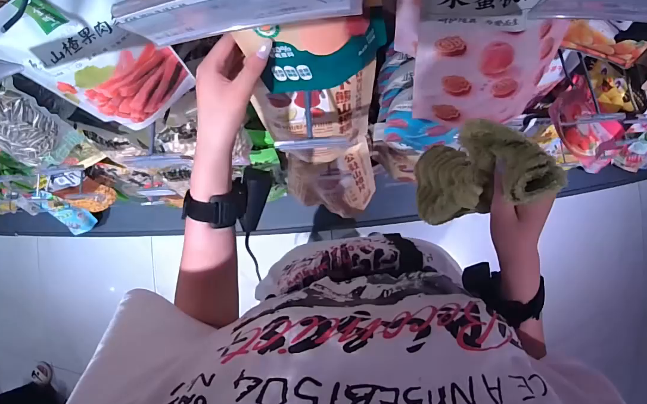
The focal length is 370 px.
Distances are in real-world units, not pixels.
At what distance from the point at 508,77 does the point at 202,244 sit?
0.344 meters

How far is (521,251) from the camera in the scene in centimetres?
30.0

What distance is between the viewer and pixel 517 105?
34.3cm

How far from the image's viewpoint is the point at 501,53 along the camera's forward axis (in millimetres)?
270

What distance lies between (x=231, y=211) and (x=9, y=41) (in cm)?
27.8

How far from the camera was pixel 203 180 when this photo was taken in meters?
0.341

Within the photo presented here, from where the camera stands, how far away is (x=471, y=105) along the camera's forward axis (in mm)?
334

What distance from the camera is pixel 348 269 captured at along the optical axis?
46.4cm

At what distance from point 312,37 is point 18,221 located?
180.4 cm

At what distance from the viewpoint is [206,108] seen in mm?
325

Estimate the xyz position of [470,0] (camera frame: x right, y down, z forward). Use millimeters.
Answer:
(109, -137, 216)

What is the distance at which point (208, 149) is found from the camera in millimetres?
334

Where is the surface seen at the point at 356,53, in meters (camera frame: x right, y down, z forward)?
(0.037, -0.153, 0.357)

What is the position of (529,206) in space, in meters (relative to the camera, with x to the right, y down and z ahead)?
(0.176, 0.009, 0.277)

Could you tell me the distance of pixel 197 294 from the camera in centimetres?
37.3
